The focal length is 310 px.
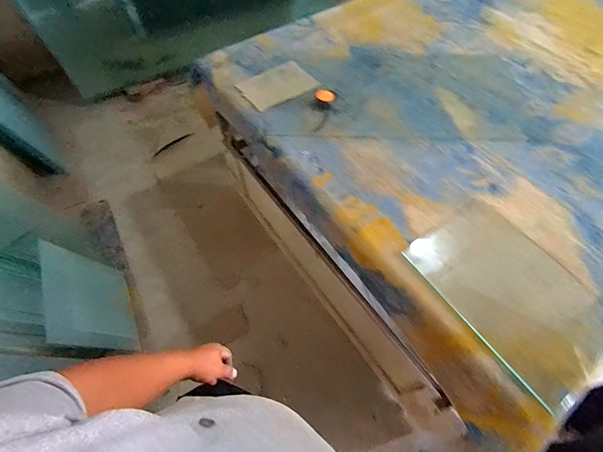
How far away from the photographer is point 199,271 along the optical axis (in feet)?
6.179

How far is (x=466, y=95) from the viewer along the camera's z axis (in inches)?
44.17

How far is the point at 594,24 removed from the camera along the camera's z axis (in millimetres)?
1370

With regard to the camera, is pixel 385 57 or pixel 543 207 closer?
pixel 543 207

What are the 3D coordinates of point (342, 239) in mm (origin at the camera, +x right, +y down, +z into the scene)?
(116, 37, 852)

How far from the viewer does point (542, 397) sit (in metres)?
0.625

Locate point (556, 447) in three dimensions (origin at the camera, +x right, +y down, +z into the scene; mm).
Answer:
(1025, 892, 1229)

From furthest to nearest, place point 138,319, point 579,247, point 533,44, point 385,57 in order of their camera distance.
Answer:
1. point 138,319
2. point 533,44
3. point 385,57
4. point 579,247

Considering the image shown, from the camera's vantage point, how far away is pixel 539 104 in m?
1.077

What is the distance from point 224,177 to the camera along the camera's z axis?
220.7 centimetres

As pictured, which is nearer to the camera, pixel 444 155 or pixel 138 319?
pixel 444 155

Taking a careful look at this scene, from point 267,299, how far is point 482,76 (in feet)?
4.615

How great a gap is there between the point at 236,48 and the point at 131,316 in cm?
154.1

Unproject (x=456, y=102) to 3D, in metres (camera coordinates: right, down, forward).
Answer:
(0.561, -0.445, 1.104)

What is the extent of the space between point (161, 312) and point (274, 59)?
4.915ft

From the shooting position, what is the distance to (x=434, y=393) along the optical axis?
103.4cm

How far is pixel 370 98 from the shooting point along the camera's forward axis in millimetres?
1116

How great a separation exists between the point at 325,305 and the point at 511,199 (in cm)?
92.9

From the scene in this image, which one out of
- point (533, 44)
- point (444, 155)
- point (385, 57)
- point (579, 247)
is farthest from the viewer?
point (533, 44)

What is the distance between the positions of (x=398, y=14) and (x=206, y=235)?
161.9cm

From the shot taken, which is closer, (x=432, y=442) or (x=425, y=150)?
(x=425, y=150)

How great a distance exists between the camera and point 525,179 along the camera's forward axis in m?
0.924

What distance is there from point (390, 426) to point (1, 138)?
243.1 centimetres
